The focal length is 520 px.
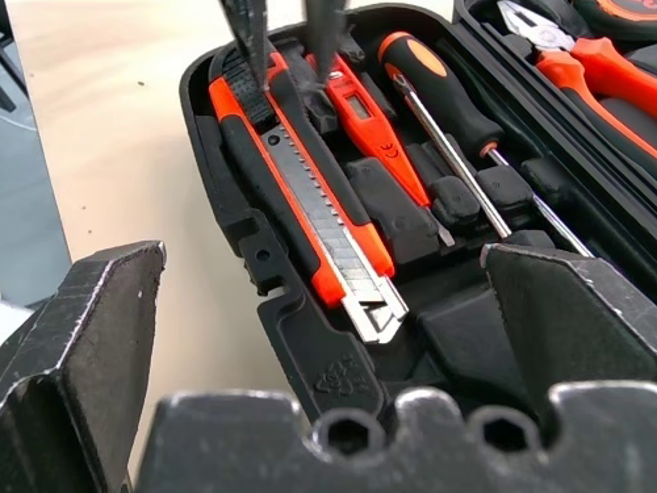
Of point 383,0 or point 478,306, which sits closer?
point 478,306

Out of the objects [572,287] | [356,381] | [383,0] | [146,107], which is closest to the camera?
[572,287]

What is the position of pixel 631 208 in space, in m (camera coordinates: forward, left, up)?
(0.198, -0.110, 0.014)

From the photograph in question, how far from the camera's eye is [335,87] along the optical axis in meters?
0.239

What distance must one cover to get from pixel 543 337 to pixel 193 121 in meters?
0.174

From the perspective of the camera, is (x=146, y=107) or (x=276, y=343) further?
(x=146, y=107)

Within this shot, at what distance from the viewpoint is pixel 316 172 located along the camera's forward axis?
0.670ft

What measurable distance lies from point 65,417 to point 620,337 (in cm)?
6.8

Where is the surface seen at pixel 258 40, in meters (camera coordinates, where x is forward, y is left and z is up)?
(0.205, 0.028, 0.082)

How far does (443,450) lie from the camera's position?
0.048 metres

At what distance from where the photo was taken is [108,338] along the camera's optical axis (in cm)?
6.9

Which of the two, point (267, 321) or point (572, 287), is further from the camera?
point (267, 321)

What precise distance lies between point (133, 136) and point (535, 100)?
188mm

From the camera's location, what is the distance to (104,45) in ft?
0.970

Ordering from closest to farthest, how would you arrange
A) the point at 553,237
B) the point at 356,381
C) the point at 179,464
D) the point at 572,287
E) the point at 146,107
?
the point at 179,464 < the point at 572,287 < the point at 356,381 < the point at 553,237 < the point at 146,107

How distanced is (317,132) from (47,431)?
19.1 centimetres

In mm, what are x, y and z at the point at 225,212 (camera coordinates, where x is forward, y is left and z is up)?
(193, 39, 13)

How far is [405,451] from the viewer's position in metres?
0.048

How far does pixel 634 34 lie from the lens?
0.263 metres

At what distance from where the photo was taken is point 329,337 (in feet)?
0.556

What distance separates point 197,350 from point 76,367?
5.38 inches

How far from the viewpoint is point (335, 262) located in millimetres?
183

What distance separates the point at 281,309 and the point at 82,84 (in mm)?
193
